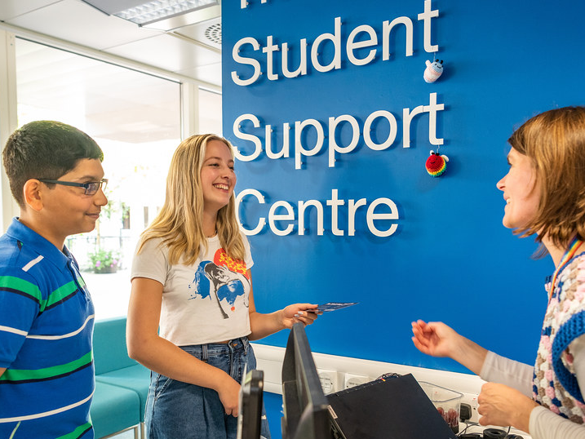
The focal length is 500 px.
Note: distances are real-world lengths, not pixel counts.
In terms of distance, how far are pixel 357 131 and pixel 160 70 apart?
3.29 metres

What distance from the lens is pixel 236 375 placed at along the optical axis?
5.53 ft

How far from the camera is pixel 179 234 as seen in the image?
1720mm

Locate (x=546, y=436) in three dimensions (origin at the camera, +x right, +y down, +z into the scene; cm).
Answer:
(49, 41, 95)

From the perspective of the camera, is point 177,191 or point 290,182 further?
point 290,182

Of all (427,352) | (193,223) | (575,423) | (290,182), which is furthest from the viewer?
(290,182)

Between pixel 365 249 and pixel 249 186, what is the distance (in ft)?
2.18

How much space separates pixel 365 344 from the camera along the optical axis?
2.17 meters

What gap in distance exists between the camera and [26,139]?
134 centimetres

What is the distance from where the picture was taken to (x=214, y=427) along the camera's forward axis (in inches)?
63.6

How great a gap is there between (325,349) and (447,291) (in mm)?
627

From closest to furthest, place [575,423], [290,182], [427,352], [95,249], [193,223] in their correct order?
[575,423]
[427,352]
[193,223]
[290,182]
[95,249]

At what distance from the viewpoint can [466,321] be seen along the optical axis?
1.94 meters

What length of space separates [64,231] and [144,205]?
3.72m

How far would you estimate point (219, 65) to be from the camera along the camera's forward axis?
4694 millimetres

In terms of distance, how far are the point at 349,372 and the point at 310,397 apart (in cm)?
167

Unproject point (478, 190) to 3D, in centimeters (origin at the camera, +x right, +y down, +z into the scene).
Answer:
(71, -11, 189)

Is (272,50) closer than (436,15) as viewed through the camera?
No

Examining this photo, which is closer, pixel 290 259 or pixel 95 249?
pixel 290 259

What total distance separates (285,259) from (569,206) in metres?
1.48

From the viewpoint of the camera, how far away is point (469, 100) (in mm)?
1901

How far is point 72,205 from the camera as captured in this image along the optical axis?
1356mm

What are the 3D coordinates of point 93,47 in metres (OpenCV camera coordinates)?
(-1.64, -1.42, 4.18)
